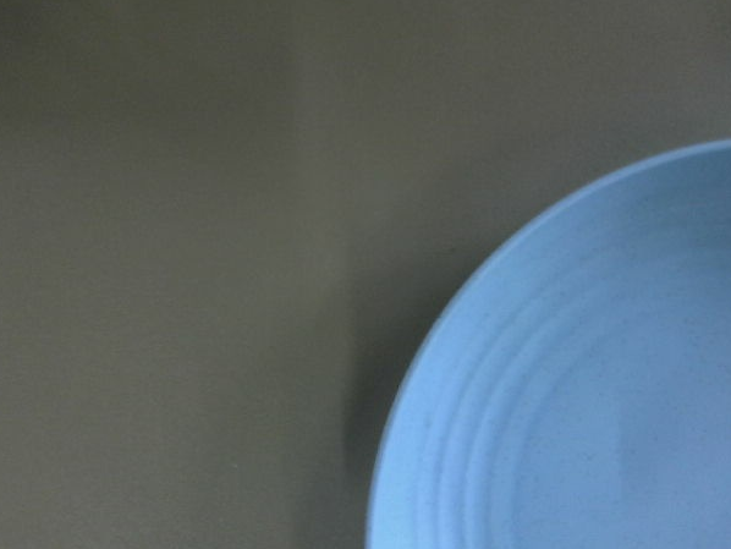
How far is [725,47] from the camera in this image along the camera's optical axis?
0.184 m

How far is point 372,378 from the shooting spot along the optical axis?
186 millimetres

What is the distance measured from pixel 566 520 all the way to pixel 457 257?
0.090 metres

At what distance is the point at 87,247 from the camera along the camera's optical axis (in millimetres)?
191

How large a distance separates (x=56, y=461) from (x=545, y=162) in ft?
0.622

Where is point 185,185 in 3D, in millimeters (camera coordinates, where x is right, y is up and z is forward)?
(-60, 30, 191)

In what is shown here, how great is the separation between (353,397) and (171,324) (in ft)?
0.213

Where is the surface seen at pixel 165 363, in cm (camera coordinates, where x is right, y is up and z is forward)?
(-6.6, -3.0, 18.9)

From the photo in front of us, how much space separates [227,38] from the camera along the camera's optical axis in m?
0.192

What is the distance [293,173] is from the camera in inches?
7.44

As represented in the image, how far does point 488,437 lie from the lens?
0.584 feet

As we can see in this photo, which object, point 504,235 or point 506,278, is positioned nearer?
point 506,278

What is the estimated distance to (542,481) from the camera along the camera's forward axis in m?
0.179

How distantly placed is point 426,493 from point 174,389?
88 millimetres

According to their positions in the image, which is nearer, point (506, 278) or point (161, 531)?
point (506, 278)

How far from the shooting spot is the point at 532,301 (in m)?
0.174

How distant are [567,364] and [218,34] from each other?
15.8 centimetres

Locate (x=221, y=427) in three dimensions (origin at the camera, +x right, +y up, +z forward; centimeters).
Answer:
(-4.7, -5.0, 18.7)

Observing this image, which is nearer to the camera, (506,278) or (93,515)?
(506,278)

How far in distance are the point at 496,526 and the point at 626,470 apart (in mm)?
45

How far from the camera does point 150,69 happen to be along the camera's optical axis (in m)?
0.192
